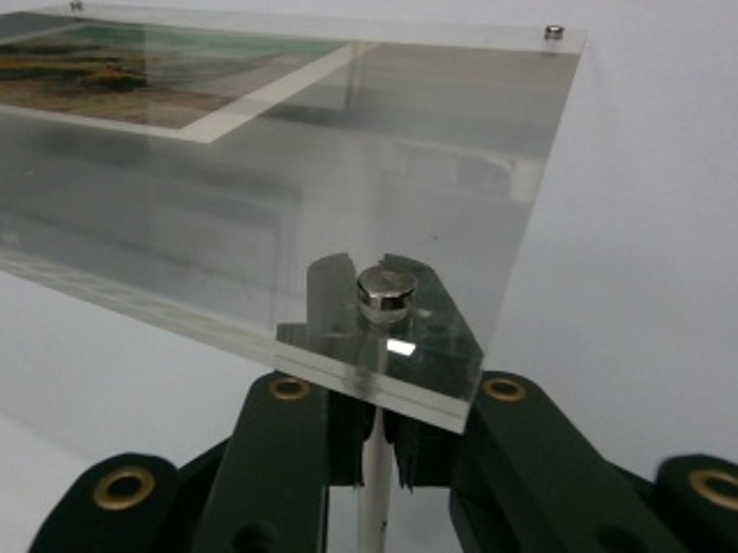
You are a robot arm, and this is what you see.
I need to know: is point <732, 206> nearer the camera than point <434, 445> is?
no
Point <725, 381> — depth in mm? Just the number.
140
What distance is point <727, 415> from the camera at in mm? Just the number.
134
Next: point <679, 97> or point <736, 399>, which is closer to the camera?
point <736, 399>
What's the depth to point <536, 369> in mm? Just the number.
146
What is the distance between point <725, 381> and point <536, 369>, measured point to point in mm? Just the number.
47
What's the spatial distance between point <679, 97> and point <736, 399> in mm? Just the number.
133
